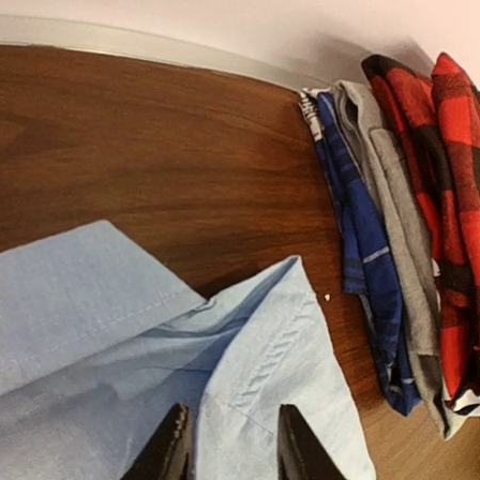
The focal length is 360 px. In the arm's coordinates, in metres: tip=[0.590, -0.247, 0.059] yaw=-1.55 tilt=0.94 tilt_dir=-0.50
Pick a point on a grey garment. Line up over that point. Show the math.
Grey garment: at (375, 148)
Going straight down, the gripper lands at: (166, 402)
Error right in the picture ≈ 0.102 m
Error up in the picture ≈ 0.132 m
Picture right, in the arm's axes = (cos(yaw), sin(yaw)) = (cos(-1.55), sin(-1.55)) = (0.021, -1.000)
Picture up, in the arm's axes = (-sin(yaw), cos(yaw)) = (1.000, 0.021)
Move = error right × picture right + error up × picture up = 0.102 × (0.021, -1.000) + 0.132 × (1.000, 0.021) = (0.134, -0.099) m
New position = tip + move = (0.590, -0.247) + (0.134, -0.099) = (0.724, -0.346) m
Distance to move = √(0.134² + (-0.099)²) = 0.167 m
Lined up before moving (within 0.02 m)? 0.167 ≥ 0.02, so no
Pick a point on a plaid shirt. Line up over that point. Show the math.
Plaid shirt: at (465, 155)
Going straight down, the gripper lands at: (166, 402)
Error right in the picture ≈ 0.115 m
Error up in the picture ≈ 0.111 m
Picture right, in the arm's axes = (cos(yaw), sin(yaw)) = (cos(-1.55), sin(-1.55)) = (0.021, -1.000)
Picture up, in the arm's axes = (-sin(yaw), cos(yaw)) = (1.000, 0.021)
Move = error right × picture right + error up × picture up = 0.115 × (0.021, -1.000) + 0.111 × (1.000, 0.021) = (0.113, -0.113) m
New position = tip + move = (0.590, -0.247) + (0.113, -0.113) = (0.703, -0.360) m
Distance to move = √(0.113² + (-0.113)²) = 0.160 m
Lined up before moving (within 0.02 m)? 0.160 ≥ 0.02, so no
